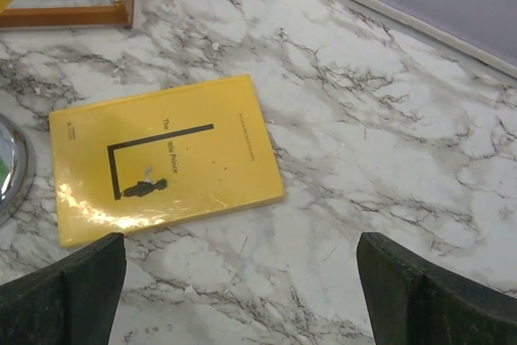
Input: Please tell me how long the yellow book at pixel (165,158) is.
Output: 8.5 in.
Input: Depth estimate for the yellow book at pixel (165,158), please.
Output: 15.8 in.
